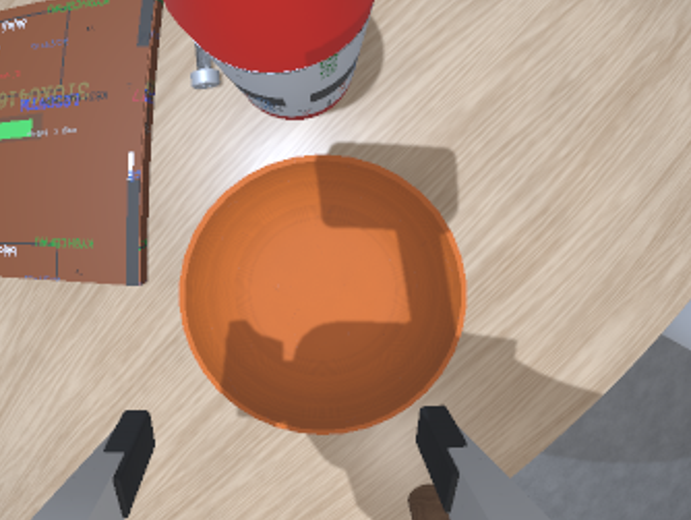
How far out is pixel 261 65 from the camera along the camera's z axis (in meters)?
0.127

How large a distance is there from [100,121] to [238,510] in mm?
264

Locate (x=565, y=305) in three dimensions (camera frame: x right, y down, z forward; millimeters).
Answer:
(137, 24, 271)

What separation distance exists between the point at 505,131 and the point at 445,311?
0.107m

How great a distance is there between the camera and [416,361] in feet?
0.825

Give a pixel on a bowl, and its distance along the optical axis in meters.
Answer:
(323, 295), 0.259 meters

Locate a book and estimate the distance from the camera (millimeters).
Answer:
[67,137], 228 millimeters

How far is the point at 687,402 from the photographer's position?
1.132 meters

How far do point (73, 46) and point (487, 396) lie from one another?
32.3 centimetres

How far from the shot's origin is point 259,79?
147mm

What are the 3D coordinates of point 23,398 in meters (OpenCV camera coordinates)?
(-0.223, 0.091, 0.264)

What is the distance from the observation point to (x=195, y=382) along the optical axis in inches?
10.55

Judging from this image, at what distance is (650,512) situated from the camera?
119.7cm

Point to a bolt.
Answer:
[203,73]

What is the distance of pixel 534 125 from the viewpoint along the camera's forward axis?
253 mm

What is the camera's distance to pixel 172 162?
0.247 meters
